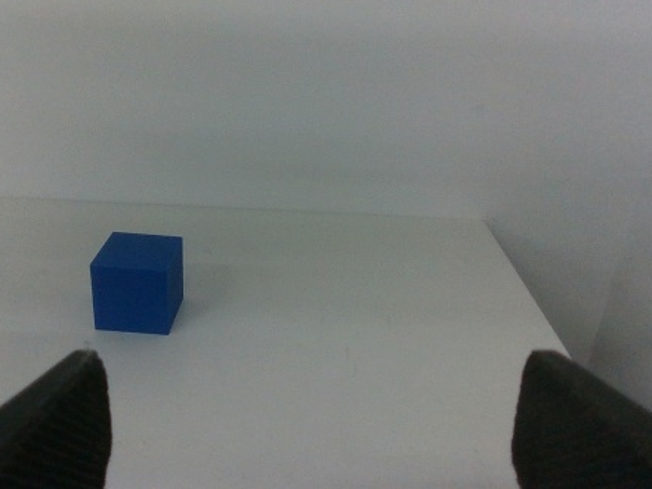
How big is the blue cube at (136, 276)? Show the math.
Physical span ≈ 6.9 cm
Edge pixels: (133, 331), (140, 234)
Span in the image = √((140 - 133)² + (331 - 234)²) = 97 px
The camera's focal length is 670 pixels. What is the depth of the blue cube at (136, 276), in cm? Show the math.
Distance from the camera = focal length × physical span / span in the image = 670 × 6.9 / 97 = 47.7 cm
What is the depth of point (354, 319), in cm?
48.3
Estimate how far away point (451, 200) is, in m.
0.65
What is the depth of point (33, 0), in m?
0.57
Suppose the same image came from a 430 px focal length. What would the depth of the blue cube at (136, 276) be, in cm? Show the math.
Distance from the camera = focal length × physical span / span in the image = 430 × 6.9 / 97 = 30.6 cm
